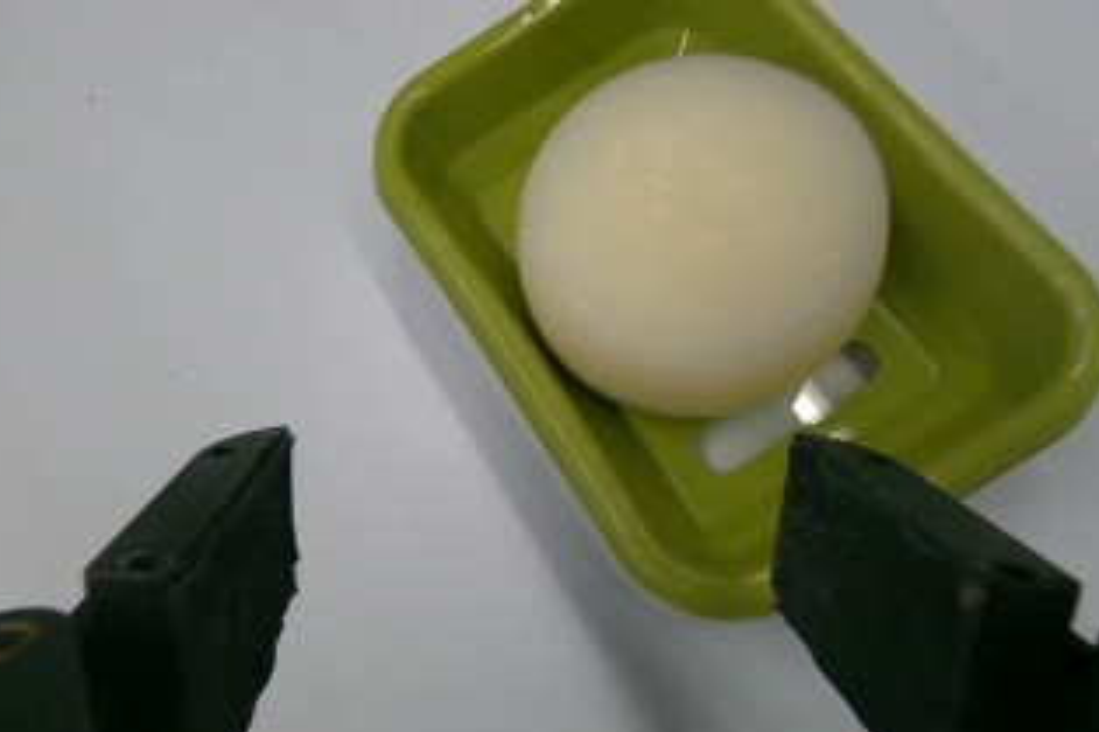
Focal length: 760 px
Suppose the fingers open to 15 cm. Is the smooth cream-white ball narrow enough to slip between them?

Yes

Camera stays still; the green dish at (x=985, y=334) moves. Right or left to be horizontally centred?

Left

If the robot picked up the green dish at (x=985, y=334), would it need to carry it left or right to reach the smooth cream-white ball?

Left

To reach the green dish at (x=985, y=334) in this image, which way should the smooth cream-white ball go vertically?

Down

